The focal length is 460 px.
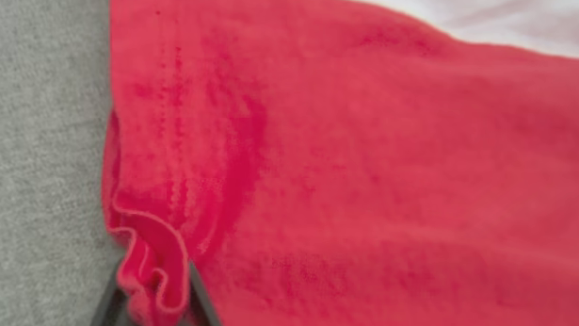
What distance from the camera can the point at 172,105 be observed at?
0.112 m

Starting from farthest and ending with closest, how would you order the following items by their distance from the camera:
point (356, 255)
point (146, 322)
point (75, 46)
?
point (75, 46)
point (356, 255)
point (146, 322)

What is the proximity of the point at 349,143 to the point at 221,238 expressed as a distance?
0.133 ft

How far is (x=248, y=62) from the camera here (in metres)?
0.123

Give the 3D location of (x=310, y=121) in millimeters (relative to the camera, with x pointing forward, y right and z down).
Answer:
(119, 4, -10)

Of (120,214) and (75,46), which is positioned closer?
(120,214)

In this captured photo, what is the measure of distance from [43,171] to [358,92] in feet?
0.264

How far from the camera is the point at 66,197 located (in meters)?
0.099

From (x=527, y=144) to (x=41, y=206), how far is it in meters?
0.122

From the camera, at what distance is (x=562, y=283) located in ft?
0.363

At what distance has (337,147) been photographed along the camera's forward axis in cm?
11.8

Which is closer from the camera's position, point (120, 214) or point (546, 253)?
point (120, 214)

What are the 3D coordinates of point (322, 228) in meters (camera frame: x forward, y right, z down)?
(0.105, 0.007, 0.014)

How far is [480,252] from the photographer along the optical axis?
0.355 ft

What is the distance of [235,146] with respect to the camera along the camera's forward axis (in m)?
0.111

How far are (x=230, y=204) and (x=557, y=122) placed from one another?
9.1 cm

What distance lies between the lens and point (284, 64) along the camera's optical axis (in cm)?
12.6
